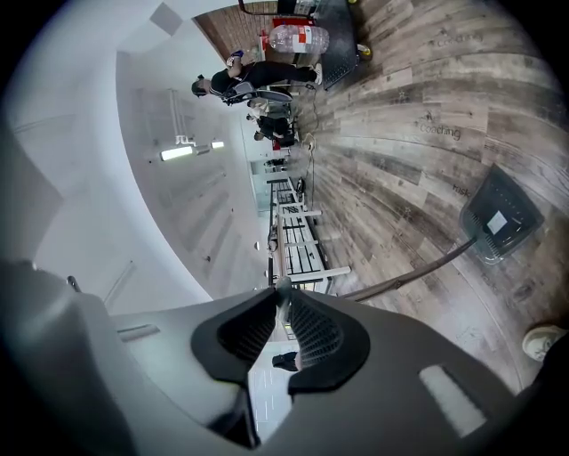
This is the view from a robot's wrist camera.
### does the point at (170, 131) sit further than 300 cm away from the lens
Yep

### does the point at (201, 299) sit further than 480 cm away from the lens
Yep

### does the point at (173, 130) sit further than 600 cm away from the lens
Yep

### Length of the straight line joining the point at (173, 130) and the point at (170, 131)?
Estimated: 0.340 m.

